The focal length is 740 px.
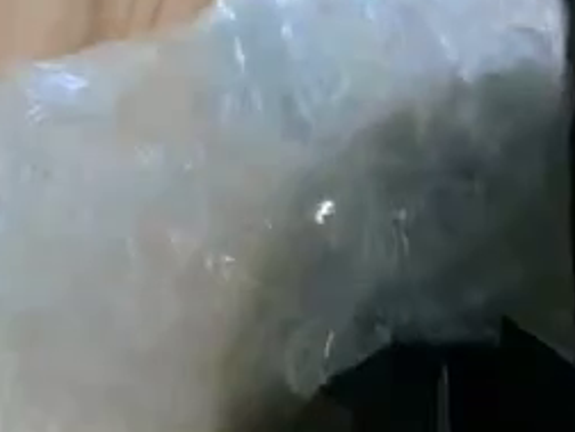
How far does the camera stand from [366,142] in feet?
0.371

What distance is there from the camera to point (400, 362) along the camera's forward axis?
0.267 ft

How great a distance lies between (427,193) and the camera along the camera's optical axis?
11.1 cm

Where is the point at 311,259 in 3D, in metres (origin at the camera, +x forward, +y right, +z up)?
(0.112, 0.004, -0.006)

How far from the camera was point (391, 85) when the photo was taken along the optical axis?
4.48 inches

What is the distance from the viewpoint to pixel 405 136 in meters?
0.113

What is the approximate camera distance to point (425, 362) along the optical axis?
8.3 centimetres

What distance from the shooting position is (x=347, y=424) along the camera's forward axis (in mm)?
67

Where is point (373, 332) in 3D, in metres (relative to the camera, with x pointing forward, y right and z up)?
(0.110, 0.013, -0.017)

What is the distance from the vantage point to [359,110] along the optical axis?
0.114 meters

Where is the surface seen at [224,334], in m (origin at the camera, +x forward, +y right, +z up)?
(0.112, -0.009, -0.018)

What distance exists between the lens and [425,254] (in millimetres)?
110
